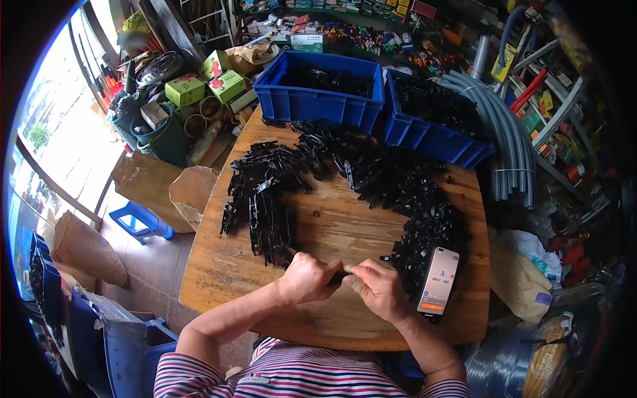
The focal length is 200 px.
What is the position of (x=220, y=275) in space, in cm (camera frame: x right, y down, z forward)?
(-20.5, 14.0, 36.4)

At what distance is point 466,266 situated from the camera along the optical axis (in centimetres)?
39.8

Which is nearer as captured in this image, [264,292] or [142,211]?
[264,292]

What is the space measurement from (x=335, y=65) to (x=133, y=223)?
1.576 m

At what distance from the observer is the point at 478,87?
0.582 meters

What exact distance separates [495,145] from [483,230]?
1.260ft

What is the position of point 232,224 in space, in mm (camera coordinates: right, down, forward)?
(-191, 39, 410)

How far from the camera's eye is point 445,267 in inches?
14.02

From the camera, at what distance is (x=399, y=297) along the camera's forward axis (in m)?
0.262

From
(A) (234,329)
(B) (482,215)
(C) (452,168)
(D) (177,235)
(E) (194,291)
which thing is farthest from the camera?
(D) (177,235)

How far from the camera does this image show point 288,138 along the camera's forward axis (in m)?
0.521

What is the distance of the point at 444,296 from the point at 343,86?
62.4 centimetres

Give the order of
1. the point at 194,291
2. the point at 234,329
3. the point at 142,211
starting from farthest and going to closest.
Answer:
the point at 142,211
the point at 194,291
the point at 234,329

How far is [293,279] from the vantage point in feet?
0.969

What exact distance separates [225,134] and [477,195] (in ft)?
4.705

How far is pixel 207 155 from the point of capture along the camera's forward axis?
1.138m

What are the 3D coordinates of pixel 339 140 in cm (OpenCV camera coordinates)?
(4.8, -16.9, 49.8)

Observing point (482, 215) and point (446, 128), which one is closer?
point (446, 128)

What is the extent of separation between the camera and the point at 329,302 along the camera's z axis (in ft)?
1.182

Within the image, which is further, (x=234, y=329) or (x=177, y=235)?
(x=177, y=235)

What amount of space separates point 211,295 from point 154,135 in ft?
3.412

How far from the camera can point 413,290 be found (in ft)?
1.191

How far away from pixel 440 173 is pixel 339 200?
12.51 inches
